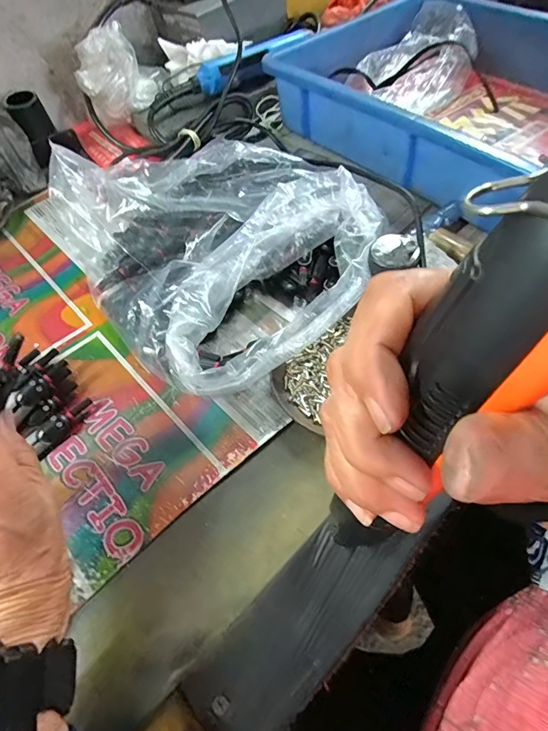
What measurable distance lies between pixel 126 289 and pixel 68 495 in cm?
18.1

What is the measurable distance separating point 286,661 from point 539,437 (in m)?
0.188

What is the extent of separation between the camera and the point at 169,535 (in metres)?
0.272

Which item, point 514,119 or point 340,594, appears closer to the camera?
point 340,594

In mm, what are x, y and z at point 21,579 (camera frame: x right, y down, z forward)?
(-109, 92, 188)

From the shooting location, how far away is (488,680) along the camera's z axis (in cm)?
27.6

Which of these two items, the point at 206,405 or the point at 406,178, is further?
the point at 406,178

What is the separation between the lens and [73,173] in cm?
38.7

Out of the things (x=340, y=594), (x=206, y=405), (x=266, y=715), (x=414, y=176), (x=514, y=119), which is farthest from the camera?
(x=514, y=119)

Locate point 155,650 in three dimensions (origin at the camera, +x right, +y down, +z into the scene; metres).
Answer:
(-0.064, 0.154, 0.236)

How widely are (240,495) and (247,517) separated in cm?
1.5

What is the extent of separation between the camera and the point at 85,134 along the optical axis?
1.851 ft

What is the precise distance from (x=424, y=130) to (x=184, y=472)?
1.140ft

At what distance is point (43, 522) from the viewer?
0.202 metres

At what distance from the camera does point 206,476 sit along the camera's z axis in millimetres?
291

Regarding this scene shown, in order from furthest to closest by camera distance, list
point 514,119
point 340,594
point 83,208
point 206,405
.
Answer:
point 514,119 > point 83,208 > point 206,405 > point 340,594

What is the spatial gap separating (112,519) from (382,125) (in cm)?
41.2

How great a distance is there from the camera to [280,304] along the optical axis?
14.81 inches

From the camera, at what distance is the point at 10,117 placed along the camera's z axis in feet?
1.571

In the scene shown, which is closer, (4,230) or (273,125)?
(4,230)

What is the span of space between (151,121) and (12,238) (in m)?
0.212

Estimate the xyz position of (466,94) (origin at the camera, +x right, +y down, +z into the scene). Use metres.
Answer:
(0.245, -0.345, 0.557)

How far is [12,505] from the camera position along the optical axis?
191mm
